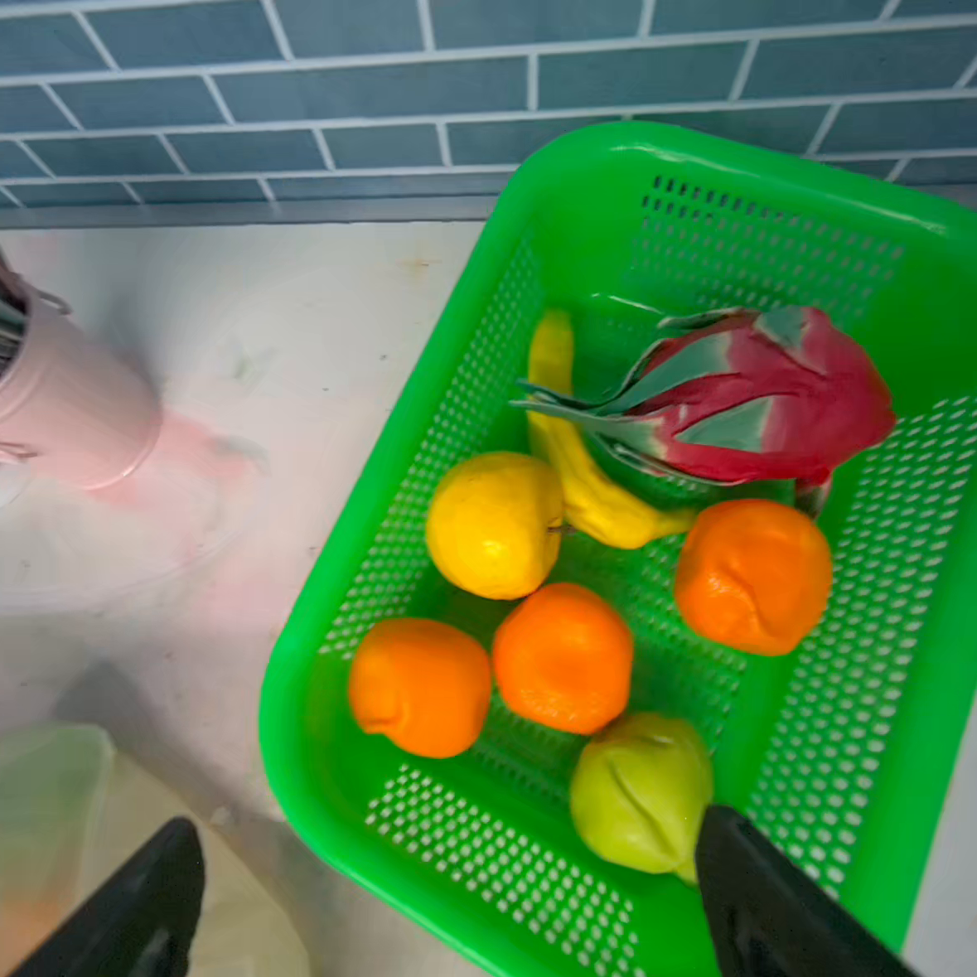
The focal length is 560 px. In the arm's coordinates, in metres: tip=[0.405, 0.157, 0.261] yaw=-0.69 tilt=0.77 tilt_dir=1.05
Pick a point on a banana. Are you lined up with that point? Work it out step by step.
Banana: pixel (588, 490)
Spot straight below the gripper: (502, 740)
Error right in the picture ≈ 0.055 m
Error up in the picture ≈ 0.127 m
Picture right, in the arm's axes = (cos(yaw), sin(yaw)) = (cos(-0.69), sin(-0.69)) = (0.771, -0.637)
Picture up, in the arm's axes = (-sin(yaw), cos(yaw)) = (0.637, 0.771)
Move = error right × picture right + error up × picture up = 0.055 × (0.771, -0.637) + 0.127 × (0.637, 0.771) = (0.123, 0.063) m
New position = tip + move = (0.405, 0.157) + (0.123, 0.063) = (0.528, 0.220) m
Length of the move = √(0.123² + 0.063²) = 0.138 m
Lined up (within 0.02 m)? 0.138 ≥ 0.02, so no
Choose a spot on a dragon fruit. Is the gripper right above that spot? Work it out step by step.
Dragon fruit: pixel (771, 403)
Spot straight below the gripper: (502, 740)
Error right in the picture ≈ 0.137 m
Error up in the picture ≈ 0.148 m
Picture right, in the arm's axes = (cos(yaw), sin(yaw)) = (cos(-0.69), sin(-0.69)) = (0.771, -0.637)
Picture up, in the arm's axes = (-sin(yaw), cos(yaw)) = (0.637, 0.771)
Move = error right × picture right + error up × picture up = 0.137 × (0.771, -0.637) + 0.148 × (0.637, 0.771) = (0.200, 0.027) m
New position = tip + move = (0.405, 0.157) + (0.200, 0.027) = (0.605, 0.184) m
Length of the move = √(0.200² + 0.027²) = 0.202 m
Lined up (within 0.02 m)? 0.202 ≥ 0.02, so no
